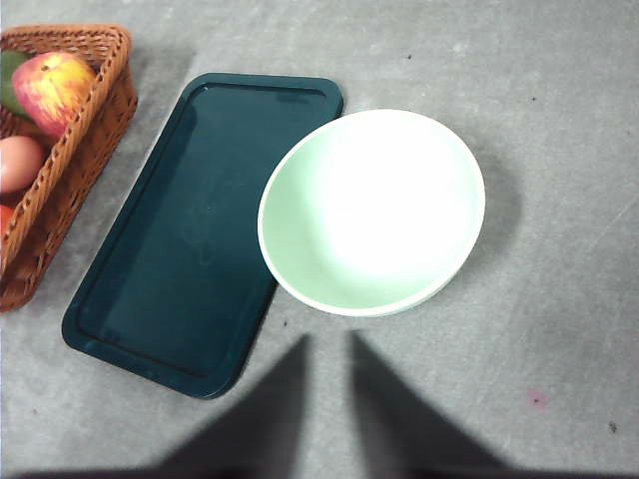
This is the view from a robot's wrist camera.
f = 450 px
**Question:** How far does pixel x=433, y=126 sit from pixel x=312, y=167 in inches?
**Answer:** 3.4 inches

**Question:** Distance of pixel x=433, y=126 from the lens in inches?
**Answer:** 10.9 inches

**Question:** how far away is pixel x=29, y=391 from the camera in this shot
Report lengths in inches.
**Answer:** 13.7 inches

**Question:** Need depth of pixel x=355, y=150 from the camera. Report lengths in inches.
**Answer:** 12.4 inches

